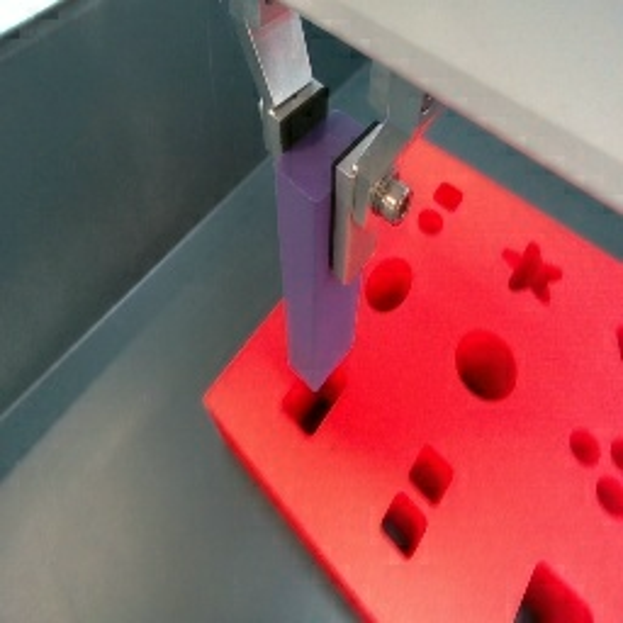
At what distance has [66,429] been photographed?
27.0 centimetres

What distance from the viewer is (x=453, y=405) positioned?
0.212 meters

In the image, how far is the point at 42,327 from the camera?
0.917 feet

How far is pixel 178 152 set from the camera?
314 mm

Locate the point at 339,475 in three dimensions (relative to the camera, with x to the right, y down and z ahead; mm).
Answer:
(18, 65, 199)

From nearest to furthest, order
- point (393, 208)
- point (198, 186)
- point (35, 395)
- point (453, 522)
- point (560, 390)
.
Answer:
point (393, 208), point (453, 522), point (560, 390), point (35, 395), point (198, 186)

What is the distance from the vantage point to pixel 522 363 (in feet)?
0.720

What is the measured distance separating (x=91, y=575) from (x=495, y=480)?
0.778ft

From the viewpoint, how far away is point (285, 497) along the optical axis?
0.642 ft

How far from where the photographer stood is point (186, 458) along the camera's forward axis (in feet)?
0.843

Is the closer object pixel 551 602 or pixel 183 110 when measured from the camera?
pixel 551 602

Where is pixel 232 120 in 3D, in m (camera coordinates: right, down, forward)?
(-0.065, -0.129, 0.340)

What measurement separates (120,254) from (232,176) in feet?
0.373

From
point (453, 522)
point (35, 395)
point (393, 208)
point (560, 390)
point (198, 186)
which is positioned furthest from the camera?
point (198, 186)

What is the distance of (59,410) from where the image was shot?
0.276 m

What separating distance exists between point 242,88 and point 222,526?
0.887 ft

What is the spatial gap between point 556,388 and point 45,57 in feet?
1.122

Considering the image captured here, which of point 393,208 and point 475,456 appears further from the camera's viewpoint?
point 475,456

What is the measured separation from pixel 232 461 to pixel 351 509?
3.78 inches

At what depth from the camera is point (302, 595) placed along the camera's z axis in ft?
0.721

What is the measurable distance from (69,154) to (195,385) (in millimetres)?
149

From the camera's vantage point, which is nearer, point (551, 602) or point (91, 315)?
point (551, 602)

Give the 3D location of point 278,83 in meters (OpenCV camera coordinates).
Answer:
(-0.008, -0.055, 0.122)
